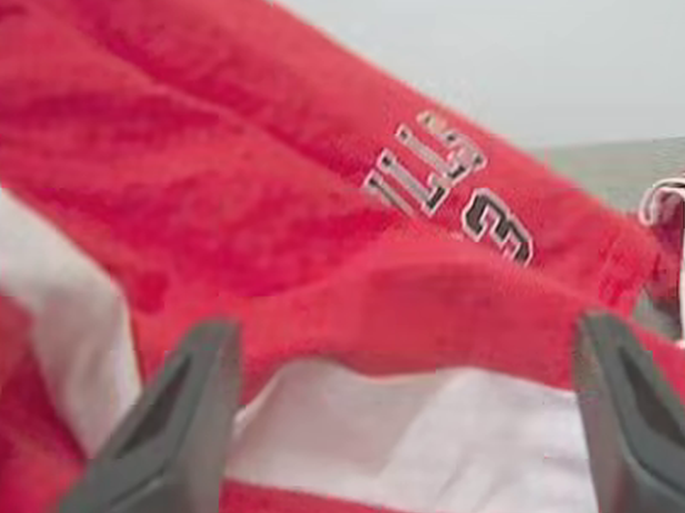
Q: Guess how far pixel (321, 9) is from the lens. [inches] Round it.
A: 25 inches
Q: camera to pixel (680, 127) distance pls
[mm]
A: 670 millimetres
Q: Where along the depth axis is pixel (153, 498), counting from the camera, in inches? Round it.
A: 3 inches
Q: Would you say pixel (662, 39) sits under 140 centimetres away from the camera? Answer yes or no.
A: yes
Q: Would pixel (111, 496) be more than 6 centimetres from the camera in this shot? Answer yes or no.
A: yes
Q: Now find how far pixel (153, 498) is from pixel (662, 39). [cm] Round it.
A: 65 centimetres
